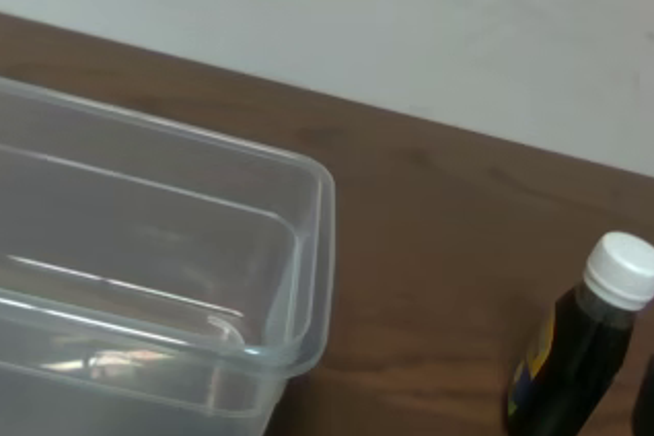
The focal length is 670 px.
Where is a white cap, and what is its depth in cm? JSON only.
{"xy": [628, 264], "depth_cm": 27.8}
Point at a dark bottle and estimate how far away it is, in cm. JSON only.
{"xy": [572, 358], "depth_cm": 29.5}
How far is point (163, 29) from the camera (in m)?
0.594
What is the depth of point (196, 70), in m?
0.598
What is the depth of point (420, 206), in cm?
49.5
